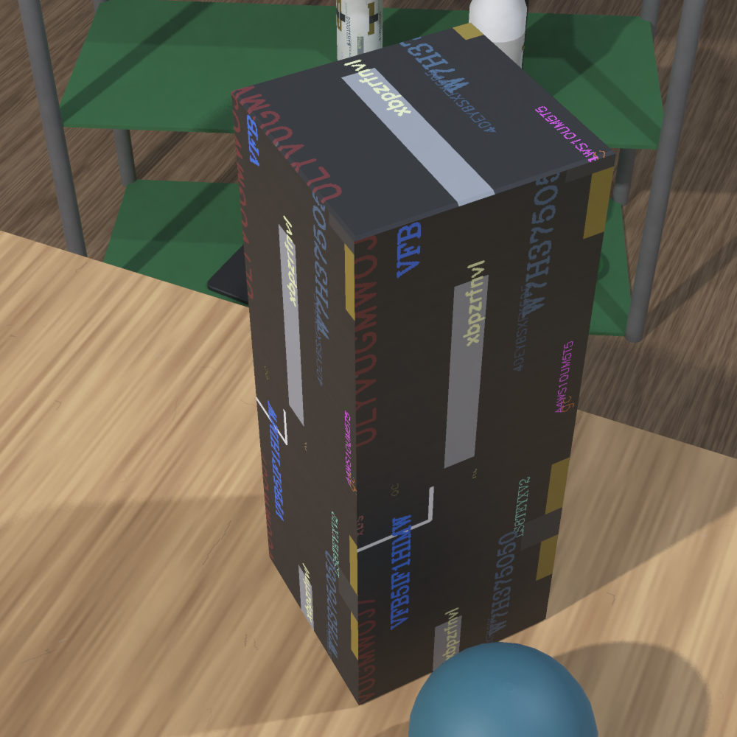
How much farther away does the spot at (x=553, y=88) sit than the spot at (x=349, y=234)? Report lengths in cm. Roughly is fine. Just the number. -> 128
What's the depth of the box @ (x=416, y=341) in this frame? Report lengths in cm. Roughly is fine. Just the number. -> 35
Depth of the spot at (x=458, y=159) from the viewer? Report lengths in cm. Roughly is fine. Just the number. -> 34
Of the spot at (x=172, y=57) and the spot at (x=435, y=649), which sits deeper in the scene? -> spot at (x=172, y=57)
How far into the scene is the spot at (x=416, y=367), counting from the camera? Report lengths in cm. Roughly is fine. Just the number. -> 36
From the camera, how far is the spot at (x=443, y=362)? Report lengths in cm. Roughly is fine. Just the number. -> 36
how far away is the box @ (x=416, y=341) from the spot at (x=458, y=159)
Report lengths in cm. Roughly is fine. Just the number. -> 5
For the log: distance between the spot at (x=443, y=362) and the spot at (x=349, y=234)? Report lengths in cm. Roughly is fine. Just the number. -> 6
